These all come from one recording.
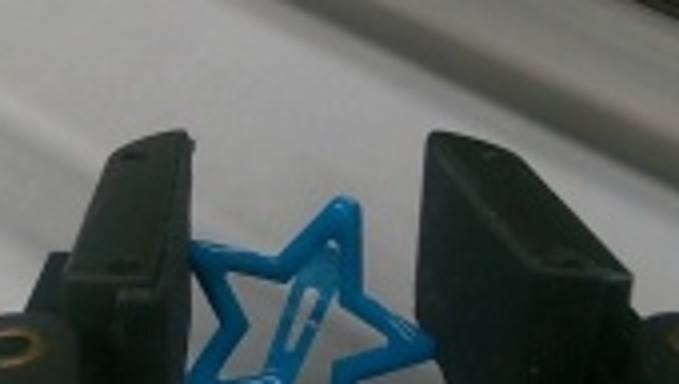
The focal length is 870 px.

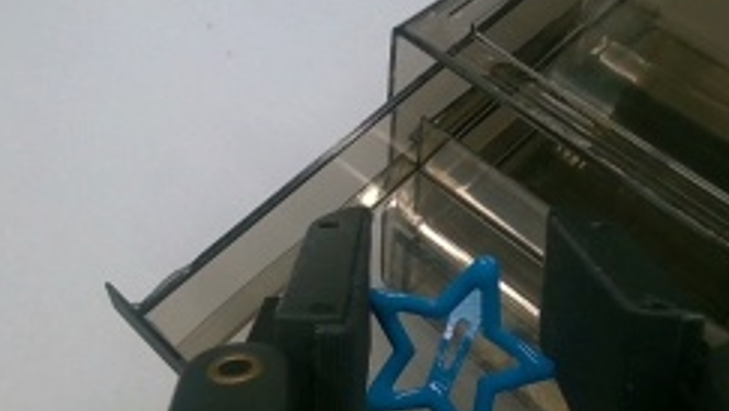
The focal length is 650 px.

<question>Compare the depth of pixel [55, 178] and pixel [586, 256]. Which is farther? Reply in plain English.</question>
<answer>Farther: pixel [55, 178]</answer>
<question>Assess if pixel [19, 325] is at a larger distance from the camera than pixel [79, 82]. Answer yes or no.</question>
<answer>no</answer>
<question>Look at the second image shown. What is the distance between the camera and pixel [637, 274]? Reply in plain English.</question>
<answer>Maybe 8 centimeters.</answer>
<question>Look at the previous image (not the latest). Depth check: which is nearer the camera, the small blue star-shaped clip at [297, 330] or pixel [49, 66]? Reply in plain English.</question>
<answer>Looks like the small blue star-shaped clip at [297, 330].</answer>
